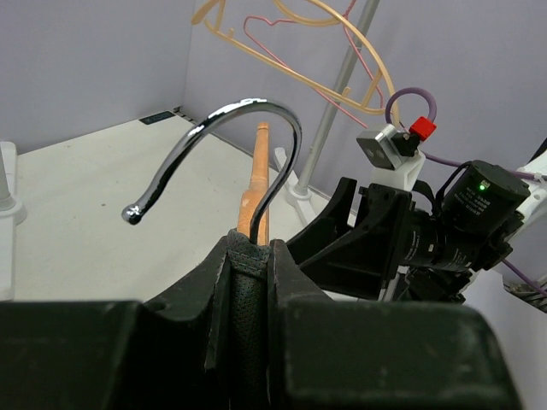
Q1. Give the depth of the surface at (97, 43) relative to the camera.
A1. 0.696 m

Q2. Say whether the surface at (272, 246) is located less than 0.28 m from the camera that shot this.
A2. Yes

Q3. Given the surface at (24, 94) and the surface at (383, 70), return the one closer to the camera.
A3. The surface at (383, 70)

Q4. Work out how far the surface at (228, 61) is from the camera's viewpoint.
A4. 0.883 m

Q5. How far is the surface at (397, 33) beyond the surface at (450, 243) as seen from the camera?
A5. 0.338 m

